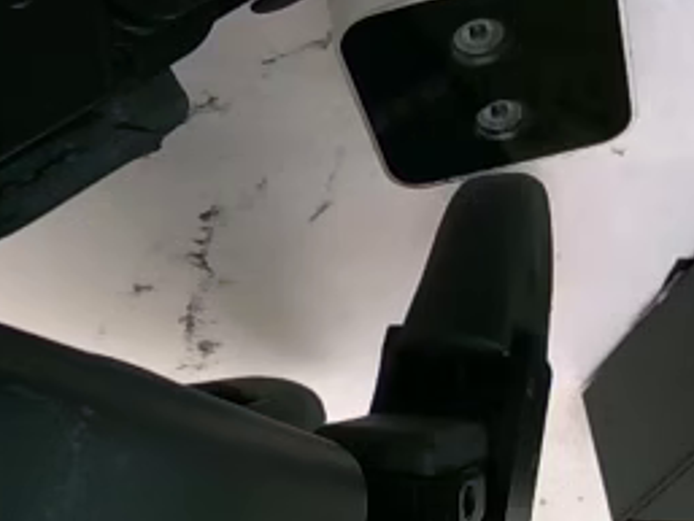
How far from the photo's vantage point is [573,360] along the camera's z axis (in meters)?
0.276

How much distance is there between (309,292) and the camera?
245 mm

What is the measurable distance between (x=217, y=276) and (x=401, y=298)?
4.3 centimetres

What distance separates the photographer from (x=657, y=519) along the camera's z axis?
0.259 metres

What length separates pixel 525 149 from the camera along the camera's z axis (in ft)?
0.559

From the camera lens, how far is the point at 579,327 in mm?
264

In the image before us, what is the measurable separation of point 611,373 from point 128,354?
12.0 centimetres

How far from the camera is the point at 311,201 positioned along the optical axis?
219 mm

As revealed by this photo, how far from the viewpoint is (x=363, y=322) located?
10.13 inches

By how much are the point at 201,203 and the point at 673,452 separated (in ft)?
0.380

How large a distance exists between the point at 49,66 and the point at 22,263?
0.502 ft

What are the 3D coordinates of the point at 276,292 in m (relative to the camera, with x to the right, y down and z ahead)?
(-0.016, 0.007, 0.245)

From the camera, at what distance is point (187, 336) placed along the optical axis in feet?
0.848

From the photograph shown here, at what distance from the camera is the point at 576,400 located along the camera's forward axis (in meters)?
0.294

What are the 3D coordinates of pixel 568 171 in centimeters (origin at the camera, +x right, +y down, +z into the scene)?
(4.4, -1.8, 21.5)

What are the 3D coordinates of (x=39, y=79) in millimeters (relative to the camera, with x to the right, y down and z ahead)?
(-25, -15, 85)
